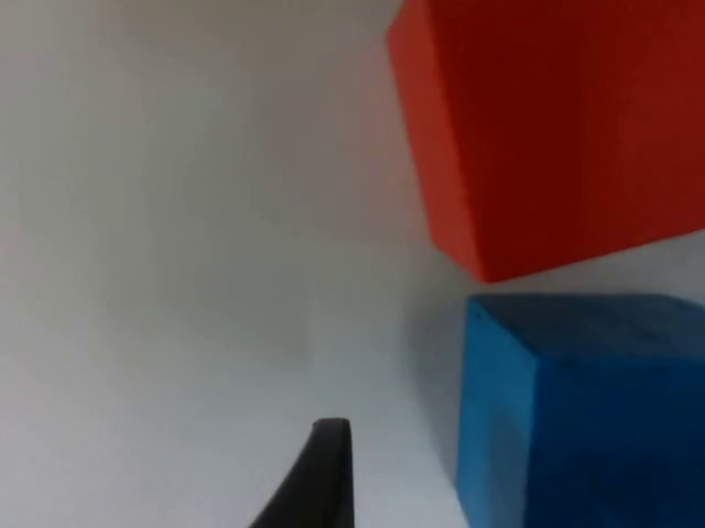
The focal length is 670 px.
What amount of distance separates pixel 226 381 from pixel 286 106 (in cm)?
6.1

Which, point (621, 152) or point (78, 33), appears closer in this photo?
point (621, 152)

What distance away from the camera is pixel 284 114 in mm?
142

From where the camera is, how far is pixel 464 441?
14.8cm

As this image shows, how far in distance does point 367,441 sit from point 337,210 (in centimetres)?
5.3

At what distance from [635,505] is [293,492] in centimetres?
5.5

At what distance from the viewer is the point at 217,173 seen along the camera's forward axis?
143 millimetres

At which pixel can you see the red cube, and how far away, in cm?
[551, 132], 9.7 cm

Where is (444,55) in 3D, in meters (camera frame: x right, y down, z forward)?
(0.012, -0.031, 0.094)

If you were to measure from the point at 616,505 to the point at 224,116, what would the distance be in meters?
0.103

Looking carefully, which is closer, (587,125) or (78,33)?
(587,125)

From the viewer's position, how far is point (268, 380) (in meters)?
0.151

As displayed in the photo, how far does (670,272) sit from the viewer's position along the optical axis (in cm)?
15.2

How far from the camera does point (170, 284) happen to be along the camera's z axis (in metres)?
0.146

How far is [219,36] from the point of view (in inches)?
5.47

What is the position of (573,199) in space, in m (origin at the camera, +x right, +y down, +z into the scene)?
(0.031, -0.011, 0.098)

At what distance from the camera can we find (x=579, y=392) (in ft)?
0.340
